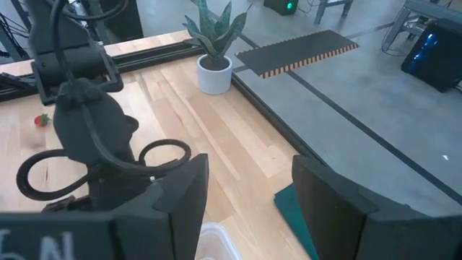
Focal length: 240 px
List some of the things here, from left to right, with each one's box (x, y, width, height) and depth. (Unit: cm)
- red strawberry: [34, 113, 17, 14], 53.5 cm
- black computer tower: [100, 0, 44, 42], 250.8 cm
- potted snake plant: [183, 0, 64, 95], 55.6 cm
- clear plastic container: [195, 222, 47, 38], 35.4 cm
- black floor mat: [236, 30, 123, 49], 253.8 cm
- dark green cloth: [274, 183, 45, 77], 43.5 cm
- black computer tower: [401, 20, 61, 72], 226.6 cm

